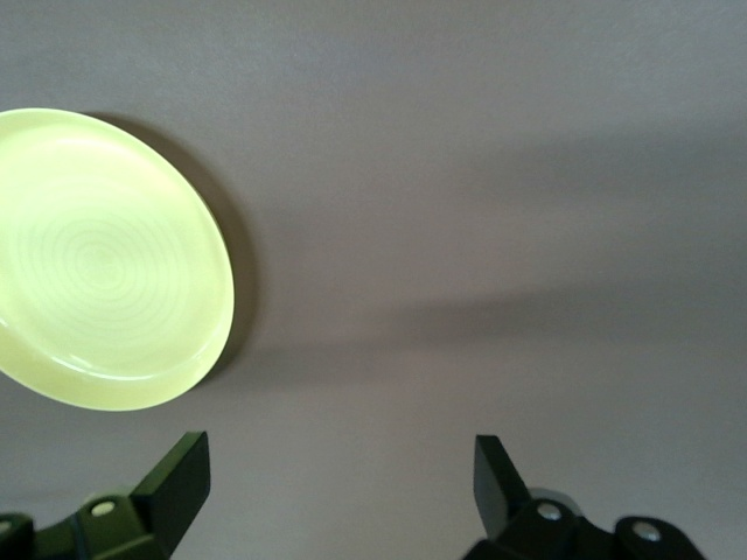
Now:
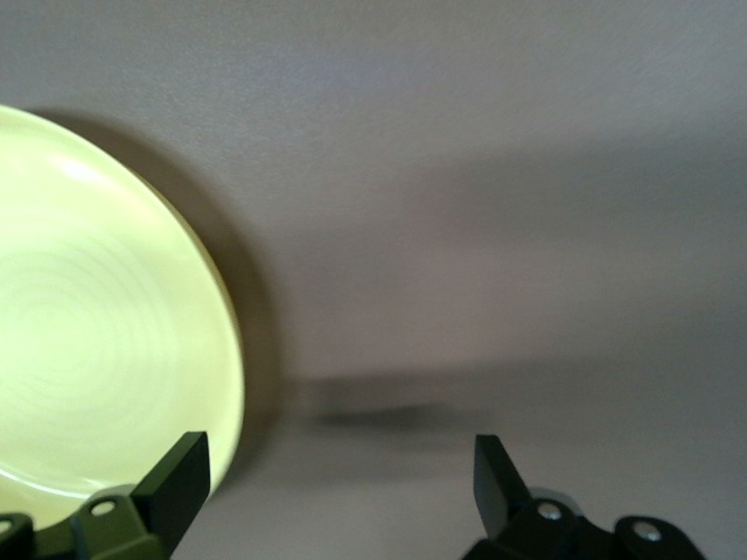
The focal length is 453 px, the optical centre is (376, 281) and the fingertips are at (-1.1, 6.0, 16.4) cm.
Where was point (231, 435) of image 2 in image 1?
[222, 339]
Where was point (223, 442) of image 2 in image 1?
[216, 344]
